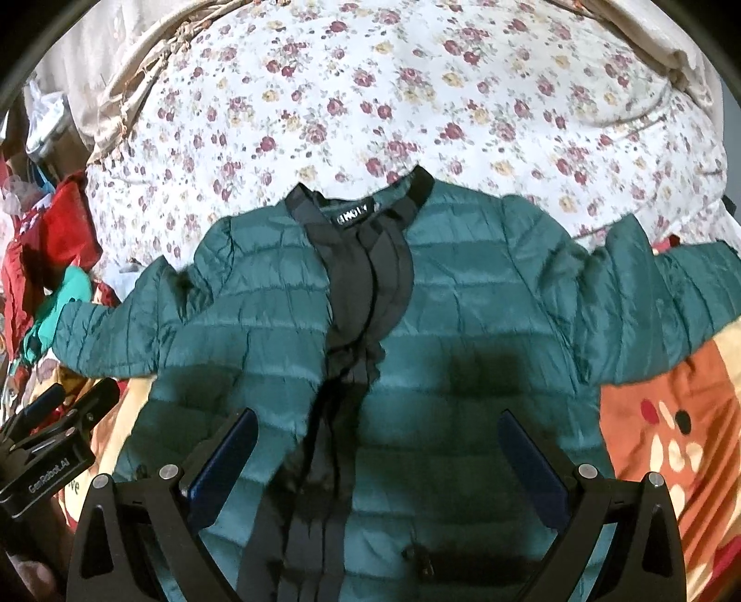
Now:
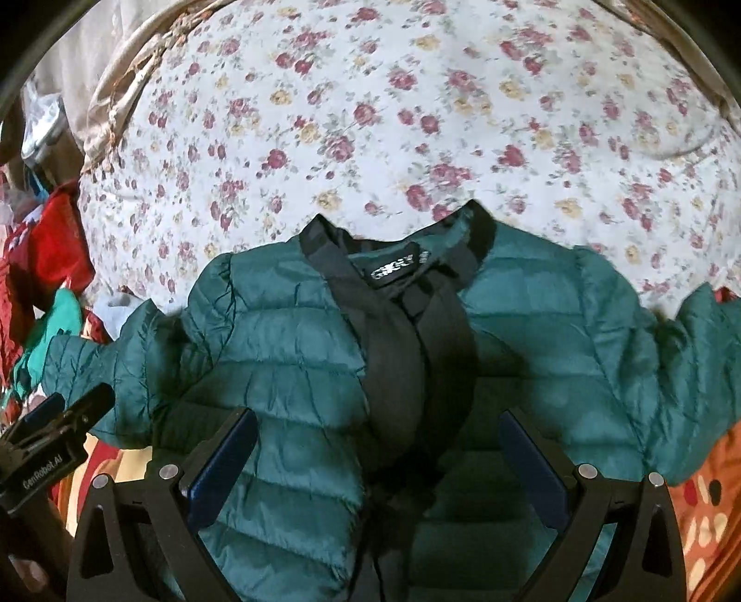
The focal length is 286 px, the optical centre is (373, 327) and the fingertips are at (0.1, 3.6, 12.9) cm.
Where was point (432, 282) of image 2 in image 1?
[382, 223]
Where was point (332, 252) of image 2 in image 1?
[308, 207]
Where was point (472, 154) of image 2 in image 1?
[418, 132]
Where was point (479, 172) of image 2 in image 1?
[423, 145]
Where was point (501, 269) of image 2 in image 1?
[436, 211]
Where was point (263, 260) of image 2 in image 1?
[256, 218]
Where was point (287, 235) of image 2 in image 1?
[275, 201]
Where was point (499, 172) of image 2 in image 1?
[441, 144]
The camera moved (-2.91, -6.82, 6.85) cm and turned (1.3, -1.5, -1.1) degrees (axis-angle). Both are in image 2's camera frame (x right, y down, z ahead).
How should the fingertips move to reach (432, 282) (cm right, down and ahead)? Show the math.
Match in image 1: (382, 223)
Lens distortion: too large to triangulate
Depth by eye ~ 22.5 cm
Right of the camera ~ 4.8 cm
Down from the camera ~ -3.6 cm
From the fingertips = (right, down, depth) - fingertips = (4.8, -3.6, 22.5) - (0.1, 3.6, 12.9) = (4.7, -7.2, 9.6) cm
Would the fingertips close on that exact spot? no
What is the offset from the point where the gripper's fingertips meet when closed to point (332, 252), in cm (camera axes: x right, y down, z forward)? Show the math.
Match in image 1: (308, 207)
Lens distortion: too large to triangulate
Depth by eye ~ 24.0 cm
Right of the camera ~ -3.6 cm
Down from the camera ~ -6.5 cm
From the fingertips = (right, down, depth) - fingertips = (-3.6, -6.5, 24.0) - (0.1, 3.6, 12.9) = (-3.7, -10.1, 11.1) cm
Would the fingertips close on that exact spot? no
